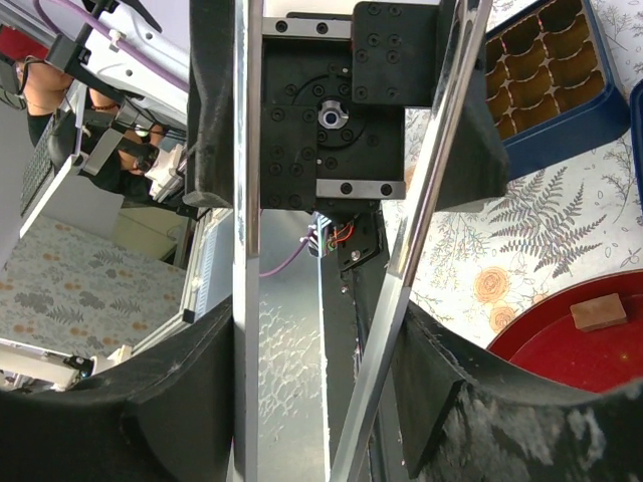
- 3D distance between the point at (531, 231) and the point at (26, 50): 88.0 centimetres
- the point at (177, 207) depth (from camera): 177.2 centimetres
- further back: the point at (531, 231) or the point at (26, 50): the point at (26, 50)
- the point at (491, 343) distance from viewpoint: 38.2 centimetres
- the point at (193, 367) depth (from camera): 8.3 centimetres
